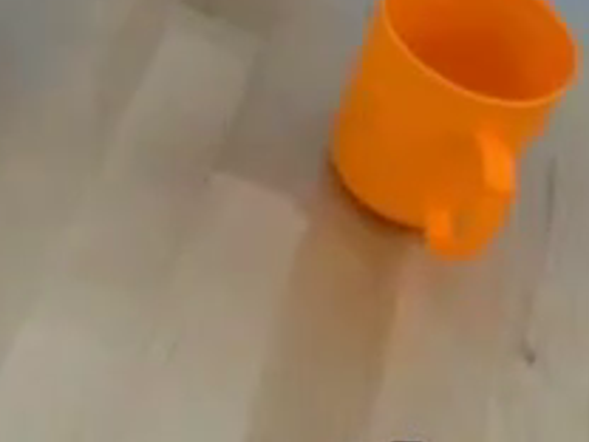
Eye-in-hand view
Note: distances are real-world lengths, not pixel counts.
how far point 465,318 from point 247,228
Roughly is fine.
Somewhere around 11 cm.
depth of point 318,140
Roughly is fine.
46 cm or so.
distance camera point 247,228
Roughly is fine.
41 cm, roughly.
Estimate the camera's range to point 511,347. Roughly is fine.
That's 41 cm.
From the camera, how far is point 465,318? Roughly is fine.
The depth is 41 cm.
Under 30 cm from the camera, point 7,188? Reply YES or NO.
NO
